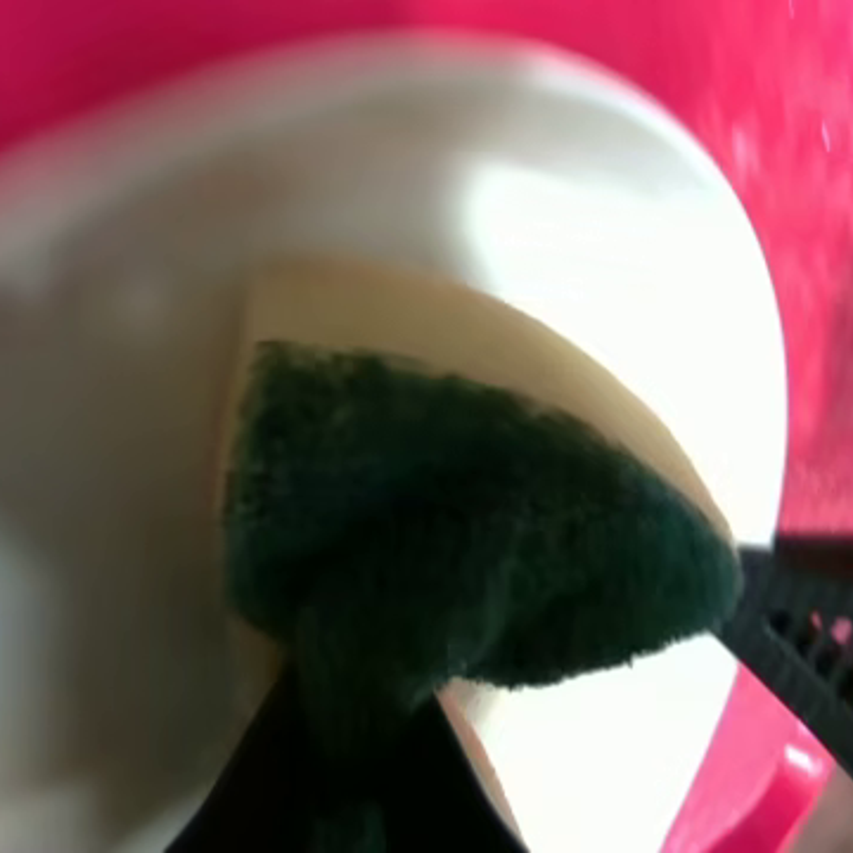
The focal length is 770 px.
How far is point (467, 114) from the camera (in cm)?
9.5
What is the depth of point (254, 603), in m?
0.08
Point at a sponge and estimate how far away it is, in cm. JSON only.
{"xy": [477, 529], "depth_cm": 8.0}
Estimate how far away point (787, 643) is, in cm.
14.4
